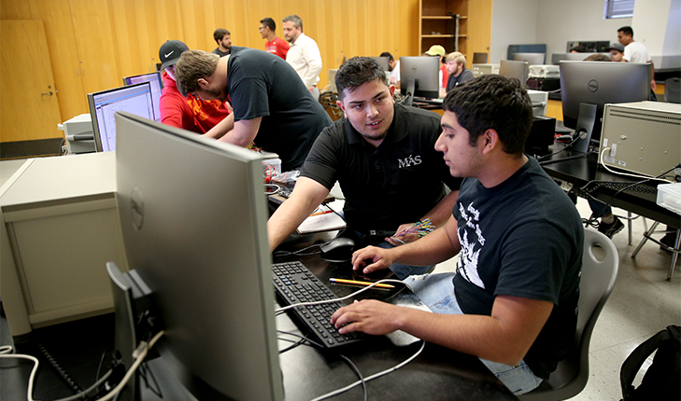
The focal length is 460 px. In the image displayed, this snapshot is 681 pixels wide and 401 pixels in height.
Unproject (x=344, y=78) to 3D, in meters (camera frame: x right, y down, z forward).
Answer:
(0.01, -0.43, 1.61)

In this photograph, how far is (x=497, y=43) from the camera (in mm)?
9805

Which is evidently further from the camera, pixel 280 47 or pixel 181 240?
pixel 280 47

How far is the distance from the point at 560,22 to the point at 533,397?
33.3 feet

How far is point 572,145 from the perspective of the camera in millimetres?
2656

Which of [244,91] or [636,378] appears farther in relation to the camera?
[244,91]

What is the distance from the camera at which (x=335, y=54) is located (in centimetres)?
793

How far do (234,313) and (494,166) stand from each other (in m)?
0.74

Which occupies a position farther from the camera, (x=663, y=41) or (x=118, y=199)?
(x=663, y=41)

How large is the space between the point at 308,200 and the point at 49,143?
629 centimetres

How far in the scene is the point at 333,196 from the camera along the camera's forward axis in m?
2.00

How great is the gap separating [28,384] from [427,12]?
8832 millimetres

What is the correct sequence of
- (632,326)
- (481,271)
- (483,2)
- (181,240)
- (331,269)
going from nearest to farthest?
(181,240) → (481,271) → (331,269) → (632,326) → (483,2)

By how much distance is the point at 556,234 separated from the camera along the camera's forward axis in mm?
917

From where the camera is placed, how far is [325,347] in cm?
91

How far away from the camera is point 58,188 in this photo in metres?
1.01

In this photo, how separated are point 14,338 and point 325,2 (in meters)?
7.61

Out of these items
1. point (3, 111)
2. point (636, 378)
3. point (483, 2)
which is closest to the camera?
point (636, 378)

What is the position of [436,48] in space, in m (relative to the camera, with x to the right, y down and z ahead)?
(1.28, -2.02, 6.04)

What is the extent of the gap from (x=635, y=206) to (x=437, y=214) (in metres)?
0.87

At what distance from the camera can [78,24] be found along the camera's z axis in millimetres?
6352

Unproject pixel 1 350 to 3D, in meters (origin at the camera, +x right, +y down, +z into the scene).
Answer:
(-0.72, 0.32, 0.97)

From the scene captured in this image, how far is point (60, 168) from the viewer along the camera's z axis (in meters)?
1.17
